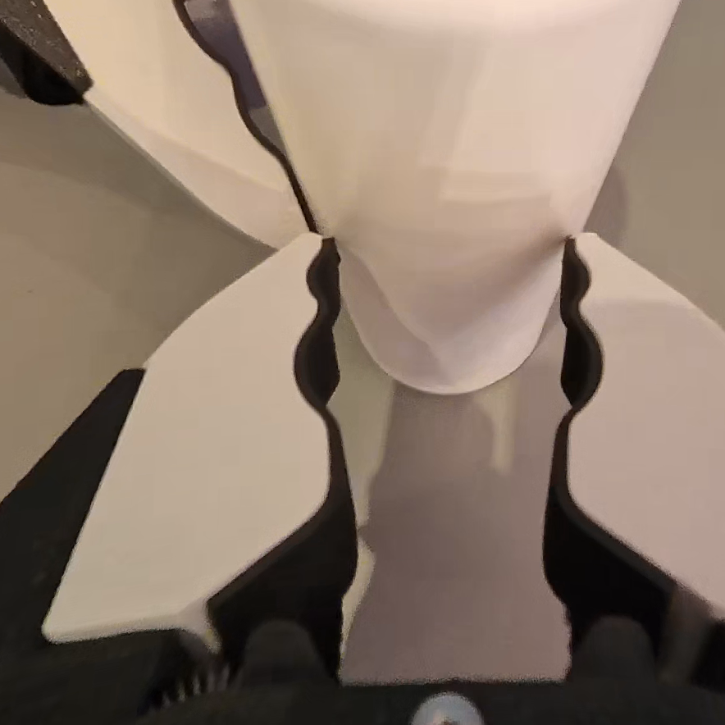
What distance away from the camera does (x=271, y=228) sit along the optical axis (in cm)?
14.6

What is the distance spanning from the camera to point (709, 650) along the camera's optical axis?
0.06 m

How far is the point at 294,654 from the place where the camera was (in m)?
0.06

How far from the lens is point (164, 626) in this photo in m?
0.07

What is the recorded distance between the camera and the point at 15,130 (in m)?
0.32

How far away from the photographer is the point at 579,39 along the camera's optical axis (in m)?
0.07

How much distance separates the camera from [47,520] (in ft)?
0.26

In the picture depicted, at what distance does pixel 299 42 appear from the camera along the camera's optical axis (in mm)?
84

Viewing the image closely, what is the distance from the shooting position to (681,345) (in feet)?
0.30

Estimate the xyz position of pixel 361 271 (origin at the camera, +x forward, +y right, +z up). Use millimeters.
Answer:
(149, 1, 22)
